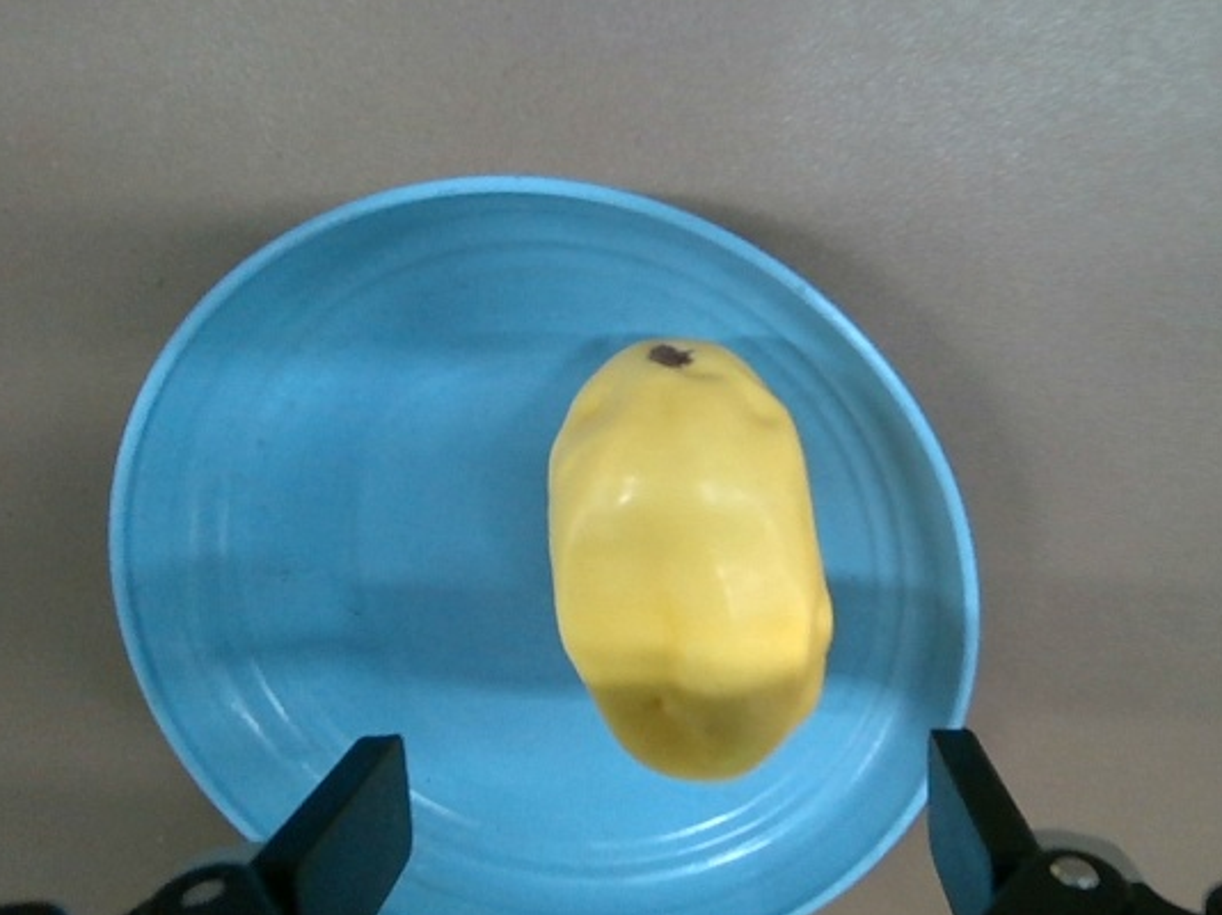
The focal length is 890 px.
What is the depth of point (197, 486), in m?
0.205
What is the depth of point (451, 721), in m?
0.233
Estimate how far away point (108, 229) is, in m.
0.206
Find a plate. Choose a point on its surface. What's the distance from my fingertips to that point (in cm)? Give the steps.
Where the fingertips would meet: pixel (670, 758), depth ≈ 16.4 cm
Plate: pixel (328, 522), depth ≈ 21.8 cm
Ahead = object depth − fingertip depth = 21.8 − 16.4 = 5.4 cm
Right of the fingertips ≈ -8.8 cm
Down from the fingertips ≈ -3.8 cm
Total distance = √(ahead² + right² + down²) = √(5.4² + (-8.8)² + (-3.8)²) = 11.0 cm
